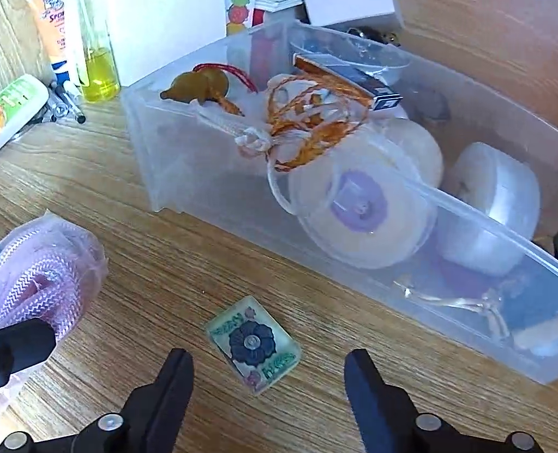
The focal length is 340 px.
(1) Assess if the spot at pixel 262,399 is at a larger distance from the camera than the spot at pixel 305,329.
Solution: No.
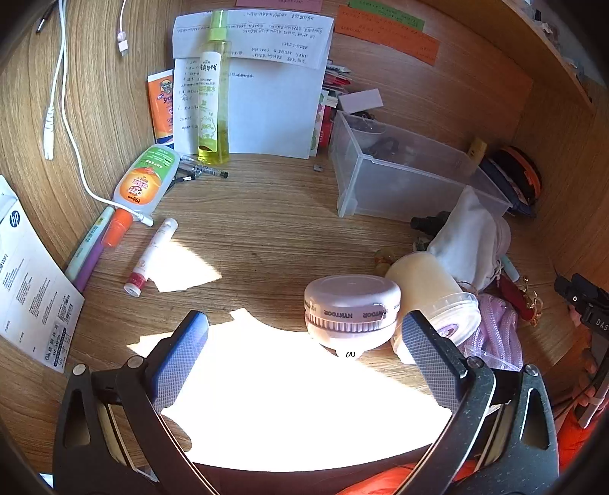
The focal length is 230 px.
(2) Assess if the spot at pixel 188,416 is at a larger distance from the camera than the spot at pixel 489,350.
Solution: No.
